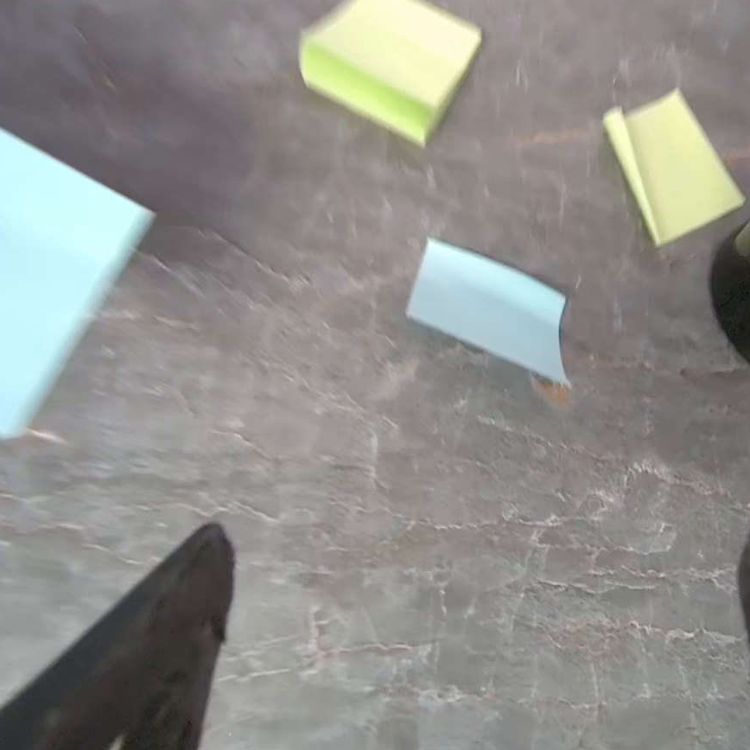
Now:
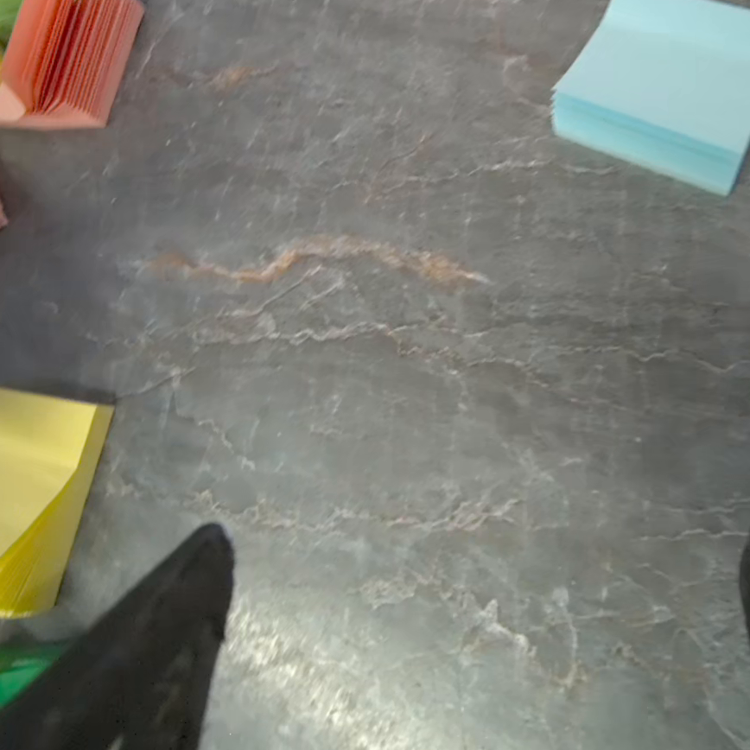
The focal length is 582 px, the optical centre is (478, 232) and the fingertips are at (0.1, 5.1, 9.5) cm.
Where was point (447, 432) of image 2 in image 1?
out of view
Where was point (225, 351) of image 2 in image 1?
out of view
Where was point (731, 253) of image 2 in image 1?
[299, 408]
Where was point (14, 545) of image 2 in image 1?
out of view
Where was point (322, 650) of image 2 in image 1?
out of view
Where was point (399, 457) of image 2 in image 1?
out of view
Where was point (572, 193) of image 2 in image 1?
[163, 347]
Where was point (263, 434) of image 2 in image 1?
out of view
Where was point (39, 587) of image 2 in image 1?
out of view
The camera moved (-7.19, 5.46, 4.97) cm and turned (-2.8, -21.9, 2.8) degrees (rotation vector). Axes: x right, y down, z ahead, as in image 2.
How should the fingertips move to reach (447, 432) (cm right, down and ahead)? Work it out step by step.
Same point in image 1: out of view, so can't triangulate
Depth ≈ 22.8 cm
Right of the camera ≈ -1.3 cm
Down from the camera ≈ 7.3 cm
From the fingertips = (right, down, depth) - fingertips = (-1.3, 7.3, 22.8) - (0.1, 5.1, 9.5) = (-1.4, 2.2, 13.3) cm
Between the fingers? no
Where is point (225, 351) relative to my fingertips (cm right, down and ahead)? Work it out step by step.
Same point in image 1: out of view, so can't triangulate
Depth ≈ 26.2 cm
Right of the camera ≈ -11.4 cm
Down from the camera ≈ 5.0 cm
From the fingertips = (right, down, depth) - fingertips = (-11.4, 5.0, 26.2) - (0.1, 5.1, 9.5) = (-11.5, -0.1, 16.7) cm
Between the fingers? no
